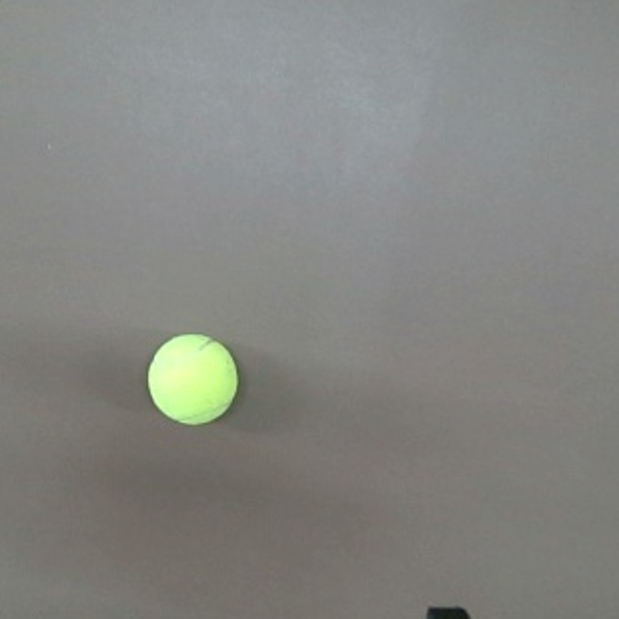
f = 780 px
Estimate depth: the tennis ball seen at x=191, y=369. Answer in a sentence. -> The range from the camera to the tennis ball seen at x=191, y=369 is 55.4 centimeters.
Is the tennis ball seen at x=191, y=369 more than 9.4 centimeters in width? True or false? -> false
